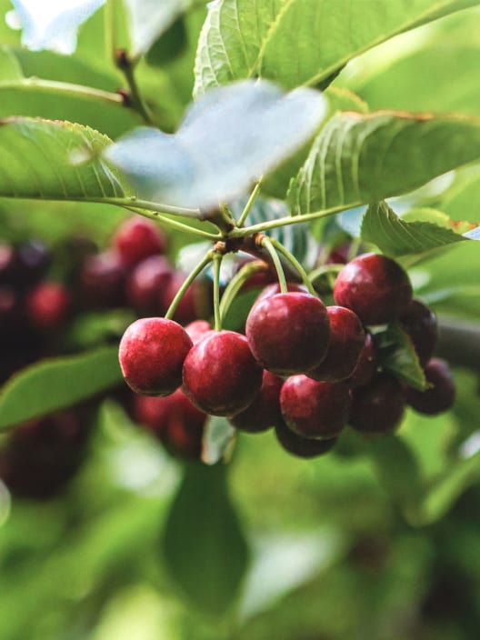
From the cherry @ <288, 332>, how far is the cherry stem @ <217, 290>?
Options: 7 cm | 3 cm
3 cm
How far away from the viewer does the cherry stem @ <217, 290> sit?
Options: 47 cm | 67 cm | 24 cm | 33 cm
33 cm
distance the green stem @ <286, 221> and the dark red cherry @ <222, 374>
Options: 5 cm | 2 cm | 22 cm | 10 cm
5 cm
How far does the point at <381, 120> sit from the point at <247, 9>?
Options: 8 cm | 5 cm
8 cm
